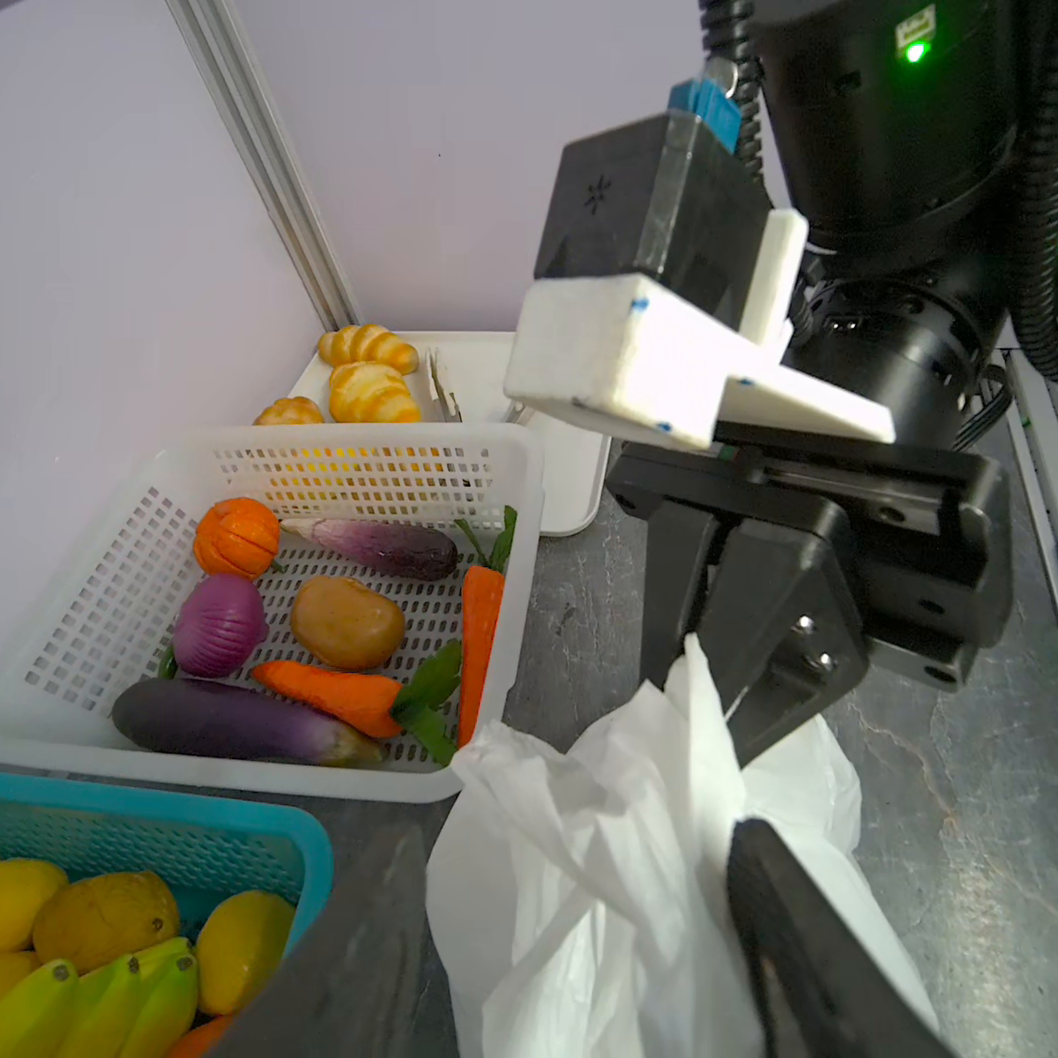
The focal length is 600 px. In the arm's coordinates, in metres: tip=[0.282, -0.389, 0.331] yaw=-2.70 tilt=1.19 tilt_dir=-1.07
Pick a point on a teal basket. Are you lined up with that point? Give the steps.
Teal basket: at (221, 846)
Going straight down, the gripper lands at: (649, 1012)
Gap right in the image ≈ -0.227 m
Gap up in the image ≈ 0.069 m
Image right, in the arm's axes = (cos(yaw), sin(yaw)) = (cos(-2.70), sin(-2.70)) = (-0.904, -0.427)
Image up, in the arm's axes = (-sin(yaw), cos(yaw)) = (0.427, -0.904)
Move = gap right × image right + gap up × image up = -0.227 × (-0.904, -0.427) + 0.069 × (0.427, -0.904) = (0.235, 0.035) m
Goal = tip + move = (0.282, -0.389) + (0.235, 0.035) = (0.517, -0.354) m
Length of the move = √(0.235² + 0.035²) = 0.238 m
Lined up (within 0.02 m)? 0.238 ≥ 0.02, so no
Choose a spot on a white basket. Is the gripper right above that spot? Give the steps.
White basket: at (427, 475)
Going straight down, the gripper lands at: (649, 1012)
Gap right in the image ≈ -0.145 m
Gap up in the image ≈ 0.332 m
Image right, in the arm's axes = (cos(yaw), sin(yaw)) = (cos(-2.70), sin(-2.70)) = (-0.904, -0.427)
Image up, in the arm's axes = (-sin(yaw), cos(yaw)) = (0.427, -0.904)
Move = gap right × image right + gap up × image up = -0.145 × (-0.904, -0.427) + 0.332 × (0.427, -0.904) = (0.273, -0.238) m
Goal = tip + move = (0.282, -0.389) + (0.273, -0.238) = (0.555, -0.627) m
Length of the move = √(0.273² + (-0.238)²) = 0.362 m
Lined up (within 0.02 m)? 0.362 ≥ 0.02, so no
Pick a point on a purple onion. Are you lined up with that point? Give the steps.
Purple onion: at (221, 629)
Going straight down, the gripper lands at: (649, 1012)
Gap right in the image ≈ -0.290 m
Gap up in the image ≈ 0.212 m
Image right, in the arm's axes = (cos(yaw), sin(yaw)) = (cos(-2.70), sin(-2.70)) = (-0.904, -0.427)
Image up, in the arm's axes = (-sin(yaw), cos(yaw)) = (0.427, -0.904)
Move = gap right × image right + gap up × image up = -0.290 × (-0.904, -0.427) + 0.212 × (0.427, -0.904) = (0.353, -0.068) m
Goal = tip + move = (0.282, -0.389) + (0.353, -0.068) = (0.635, -0.457) m
Length of the move = √(0.353² + (-0.068)²) = 0.359 m
Lined up (within 0.02 m)? 0.359 ≥ 0.02, so no
